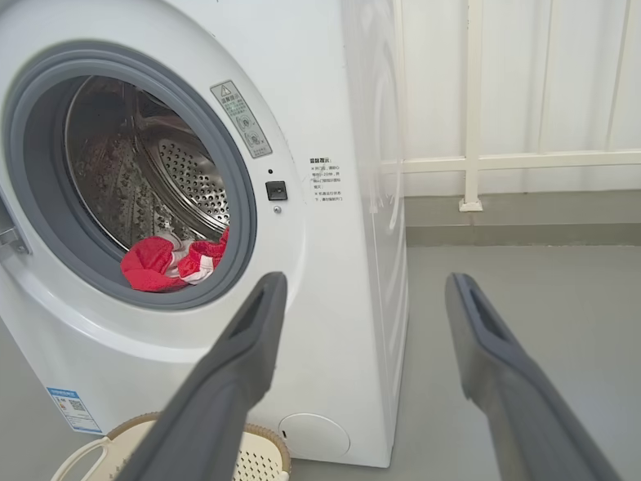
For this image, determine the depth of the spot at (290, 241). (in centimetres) 44.2 cm
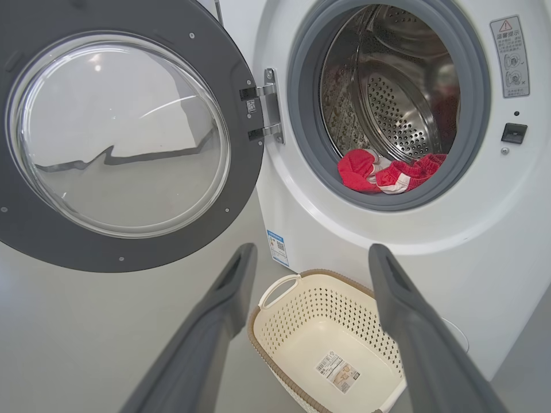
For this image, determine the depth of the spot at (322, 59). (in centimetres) 46.7 cm
